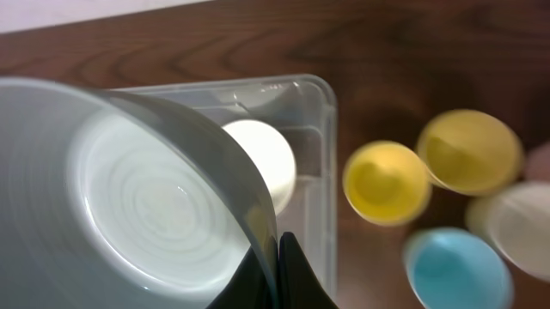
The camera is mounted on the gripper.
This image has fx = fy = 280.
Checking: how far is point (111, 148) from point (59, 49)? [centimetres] 54.2
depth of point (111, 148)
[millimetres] 122
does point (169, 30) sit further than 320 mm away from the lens Yes.
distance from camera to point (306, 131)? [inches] 14.7
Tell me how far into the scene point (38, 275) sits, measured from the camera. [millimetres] 123
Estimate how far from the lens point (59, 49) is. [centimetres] 51.2
